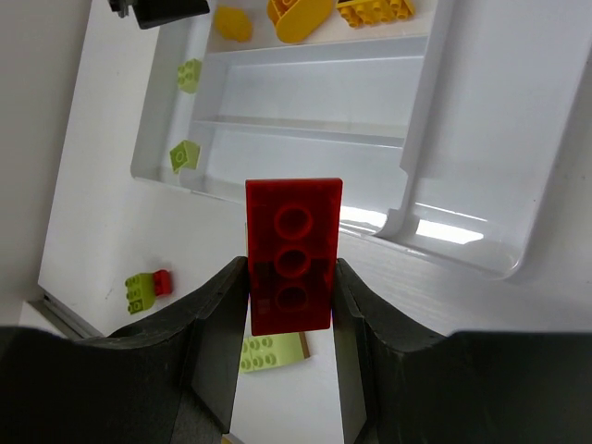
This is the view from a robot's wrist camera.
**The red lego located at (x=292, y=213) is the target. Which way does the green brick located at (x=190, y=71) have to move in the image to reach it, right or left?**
Right.

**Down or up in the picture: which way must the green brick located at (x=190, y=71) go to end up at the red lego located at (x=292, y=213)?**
Down.

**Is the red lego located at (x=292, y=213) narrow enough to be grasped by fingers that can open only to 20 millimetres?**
No.

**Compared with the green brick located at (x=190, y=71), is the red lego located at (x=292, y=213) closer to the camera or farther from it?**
Closer.

